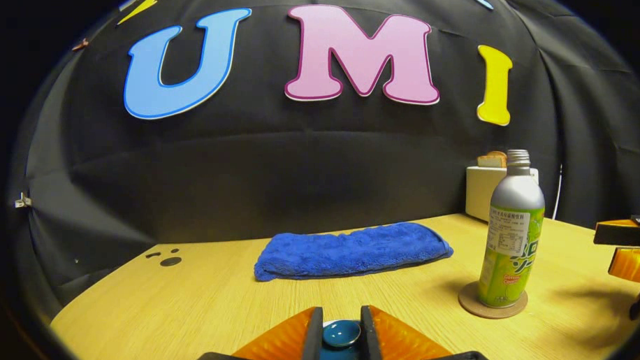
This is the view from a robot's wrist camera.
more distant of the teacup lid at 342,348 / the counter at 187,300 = The counter.
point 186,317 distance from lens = 196 mm.
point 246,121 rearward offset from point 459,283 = 215 mm.
